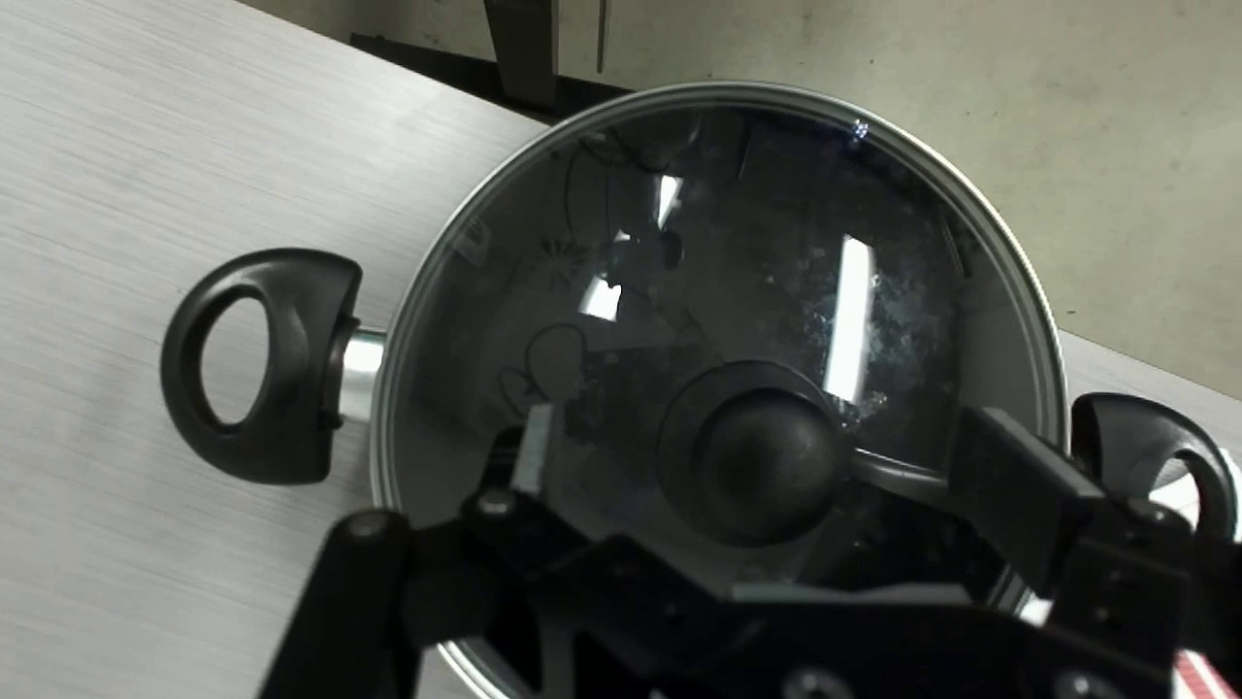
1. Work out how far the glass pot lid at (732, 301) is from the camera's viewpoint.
24.1 cm
